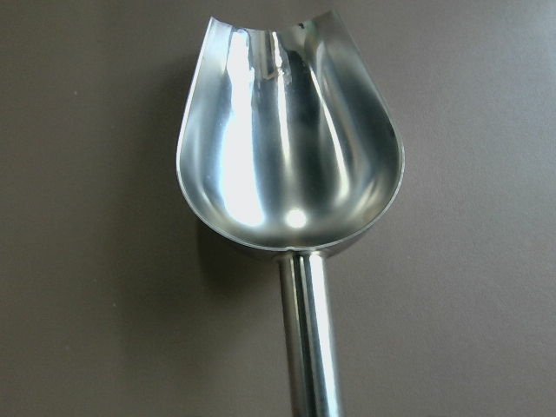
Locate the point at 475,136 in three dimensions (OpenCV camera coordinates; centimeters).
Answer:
(10.7, -3.8, 21.9)

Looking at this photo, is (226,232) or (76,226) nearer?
(226,232)

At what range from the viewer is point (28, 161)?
21.4 cm

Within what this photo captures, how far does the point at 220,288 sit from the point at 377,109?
11.3cm

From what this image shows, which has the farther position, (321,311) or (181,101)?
(181,101)

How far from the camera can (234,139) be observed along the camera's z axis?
193 mm

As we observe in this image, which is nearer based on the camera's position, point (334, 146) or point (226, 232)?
point (226, 232)

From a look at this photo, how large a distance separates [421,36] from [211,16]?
0.12 metres

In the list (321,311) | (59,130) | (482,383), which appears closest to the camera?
(321,311)

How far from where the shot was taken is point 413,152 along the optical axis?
0.710ft

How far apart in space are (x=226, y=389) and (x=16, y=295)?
11.2 cm

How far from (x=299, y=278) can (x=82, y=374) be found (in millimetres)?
118

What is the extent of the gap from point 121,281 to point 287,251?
97mm

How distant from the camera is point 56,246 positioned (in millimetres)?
202

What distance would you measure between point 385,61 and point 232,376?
18.8cm

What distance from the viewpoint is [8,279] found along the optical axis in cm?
19.8

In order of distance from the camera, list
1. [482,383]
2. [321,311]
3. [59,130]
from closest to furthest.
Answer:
[321,311] → [482,383] → [59,130]

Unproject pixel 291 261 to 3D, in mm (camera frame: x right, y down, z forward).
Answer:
(5, 20, 150)

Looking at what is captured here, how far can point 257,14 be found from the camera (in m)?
0.24

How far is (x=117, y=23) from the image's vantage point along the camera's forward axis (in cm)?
23.8

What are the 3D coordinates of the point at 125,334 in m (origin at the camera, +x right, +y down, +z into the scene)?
(-0.073, 0.060, 0.191)

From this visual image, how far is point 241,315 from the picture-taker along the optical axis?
0.19 meters

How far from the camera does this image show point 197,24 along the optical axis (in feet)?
0.78
